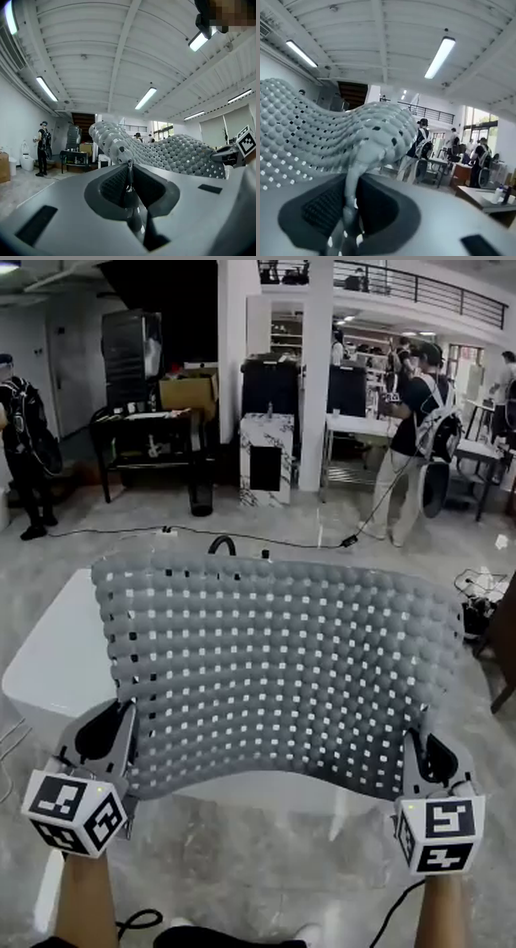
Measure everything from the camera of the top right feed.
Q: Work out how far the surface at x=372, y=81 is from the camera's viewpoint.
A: About 10.6 feet.
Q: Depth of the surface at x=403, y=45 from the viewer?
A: About 6.1 feet.
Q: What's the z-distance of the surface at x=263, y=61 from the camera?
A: About 4.9 feet.
